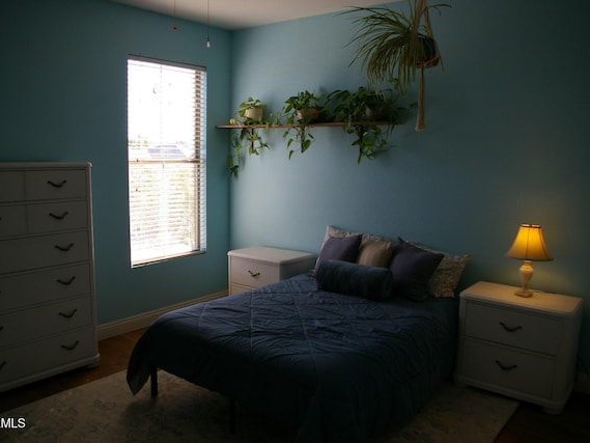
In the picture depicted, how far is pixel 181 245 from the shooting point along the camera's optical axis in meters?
4.66

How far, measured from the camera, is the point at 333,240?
4039 millimetres

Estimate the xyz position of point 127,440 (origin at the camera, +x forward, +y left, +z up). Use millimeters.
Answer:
(2680, 868, -1130)

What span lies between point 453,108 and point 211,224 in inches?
94.1

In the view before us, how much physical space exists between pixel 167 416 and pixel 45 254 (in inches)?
49.2

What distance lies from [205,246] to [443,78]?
253cm

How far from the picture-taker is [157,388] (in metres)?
3.18

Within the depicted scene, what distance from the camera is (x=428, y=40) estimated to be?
247 cm

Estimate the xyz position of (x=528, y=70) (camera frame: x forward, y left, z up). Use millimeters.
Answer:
(3349, -1479, 960)

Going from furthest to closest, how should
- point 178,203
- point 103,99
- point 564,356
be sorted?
point 178,203 > point 103,99 > point 564,356

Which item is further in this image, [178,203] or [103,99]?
[178,203]

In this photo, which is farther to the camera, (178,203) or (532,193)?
(178,203)

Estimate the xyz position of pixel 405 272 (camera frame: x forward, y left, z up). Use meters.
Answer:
(3.49, -0.74, -0.34)

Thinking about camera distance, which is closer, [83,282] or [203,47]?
[83,282]

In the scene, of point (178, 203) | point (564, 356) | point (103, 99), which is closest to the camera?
point (564, 356)

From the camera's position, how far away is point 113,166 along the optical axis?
3.97m

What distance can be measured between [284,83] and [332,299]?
6.70ft

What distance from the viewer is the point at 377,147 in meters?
4.02

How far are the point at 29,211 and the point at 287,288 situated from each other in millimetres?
1719

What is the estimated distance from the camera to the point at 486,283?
353 centimetres

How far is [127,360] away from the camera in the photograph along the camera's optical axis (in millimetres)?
3671

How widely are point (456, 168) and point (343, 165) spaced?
92 cm

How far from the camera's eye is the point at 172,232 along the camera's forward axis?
4551 mm
